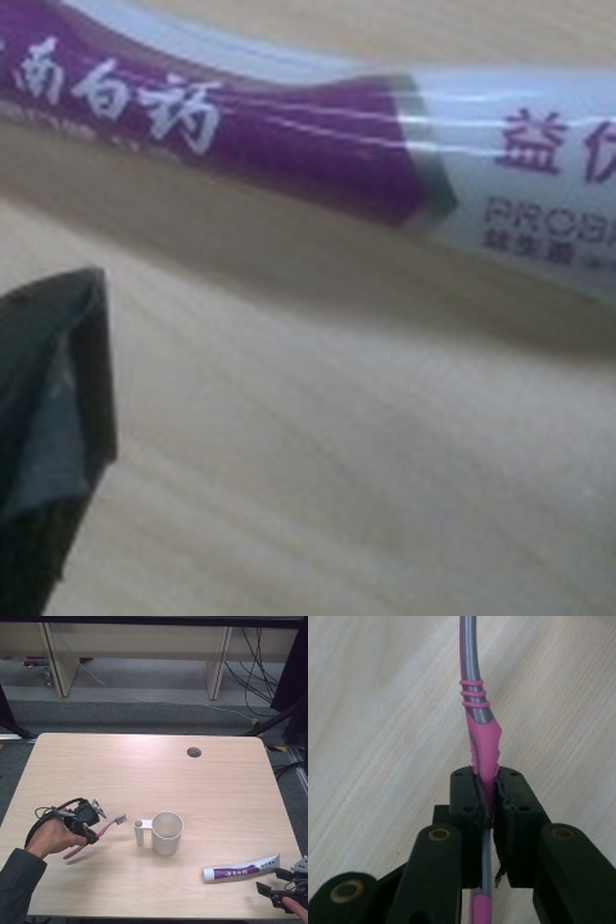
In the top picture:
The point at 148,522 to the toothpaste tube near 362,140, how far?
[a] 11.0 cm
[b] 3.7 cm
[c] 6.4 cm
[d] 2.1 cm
c
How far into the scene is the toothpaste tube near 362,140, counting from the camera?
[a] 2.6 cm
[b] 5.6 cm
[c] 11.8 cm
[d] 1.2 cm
c
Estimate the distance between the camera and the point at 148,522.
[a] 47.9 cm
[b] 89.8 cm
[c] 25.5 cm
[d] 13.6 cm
d
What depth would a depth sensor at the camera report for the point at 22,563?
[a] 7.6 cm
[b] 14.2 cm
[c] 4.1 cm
a
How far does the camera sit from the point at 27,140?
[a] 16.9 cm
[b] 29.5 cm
a
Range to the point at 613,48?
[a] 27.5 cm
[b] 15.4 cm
b
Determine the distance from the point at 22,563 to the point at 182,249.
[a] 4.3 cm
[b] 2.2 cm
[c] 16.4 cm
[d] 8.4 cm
d
